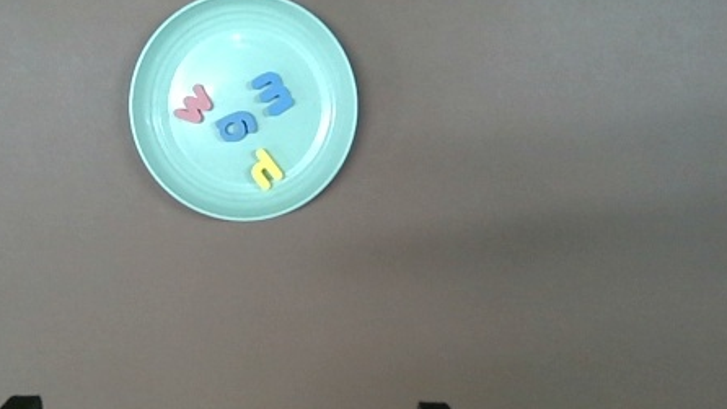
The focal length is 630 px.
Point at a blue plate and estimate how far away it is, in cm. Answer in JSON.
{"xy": [242, 101], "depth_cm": 57.2}
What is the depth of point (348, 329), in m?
0.603
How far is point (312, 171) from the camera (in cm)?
57.0
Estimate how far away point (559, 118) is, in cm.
57.8
